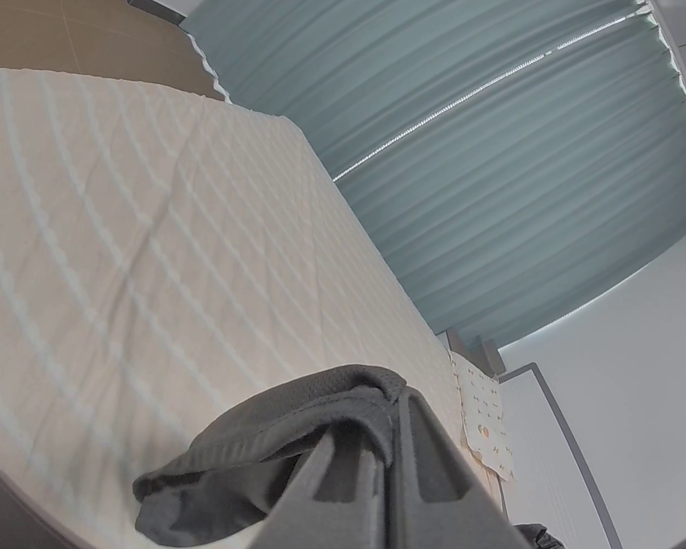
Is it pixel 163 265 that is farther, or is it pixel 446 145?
pixel 446 145

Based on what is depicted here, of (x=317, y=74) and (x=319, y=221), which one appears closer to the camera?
(x=319, y=221)

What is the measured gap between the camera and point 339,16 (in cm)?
131.3

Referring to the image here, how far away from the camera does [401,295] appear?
1476mm

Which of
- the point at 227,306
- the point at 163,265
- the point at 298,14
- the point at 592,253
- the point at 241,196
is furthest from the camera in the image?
the point at 592,253

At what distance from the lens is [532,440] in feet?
3.93

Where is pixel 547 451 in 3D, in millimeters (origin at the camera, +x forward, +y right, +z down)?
(1091, 983, 930)

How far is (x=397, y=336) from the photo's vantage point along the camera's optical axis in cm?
110.8

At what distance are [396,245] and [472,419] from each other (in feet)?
3.66

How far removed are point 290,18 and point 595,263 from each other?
2.65 meters

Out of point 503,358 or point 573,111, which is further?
point 503,358

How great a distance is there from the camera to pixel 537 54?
1120mm

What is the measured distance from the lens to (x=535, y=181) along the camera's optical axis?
1440 millimetres

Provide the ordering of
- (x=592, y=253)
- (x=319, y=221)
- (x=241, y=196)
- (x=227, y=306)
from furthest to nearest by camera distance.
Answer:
(x=592, y=253) > (x=319, y=221) > (x=241, y=196) > (x=227, y=306)

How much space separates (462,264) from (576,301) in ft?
3.19

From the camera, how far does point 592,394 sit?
1152 millimetres

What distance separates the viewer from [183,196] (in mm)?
507

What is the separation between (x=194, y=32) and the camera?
4.990 ft

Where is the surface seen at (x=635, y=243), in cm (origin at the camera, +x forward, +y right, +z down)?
(139.4, 207.8, -16.4)

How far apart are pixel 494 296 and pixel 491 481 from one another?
3.876 ft

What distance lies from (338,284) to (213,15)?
209.8 centimetres

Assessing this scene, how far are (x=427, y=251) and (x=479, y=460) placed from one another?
4.041 feet

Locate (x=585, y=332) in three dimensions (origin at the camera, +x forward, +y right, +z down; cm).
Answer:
(148.8, 159.2, 43.5)
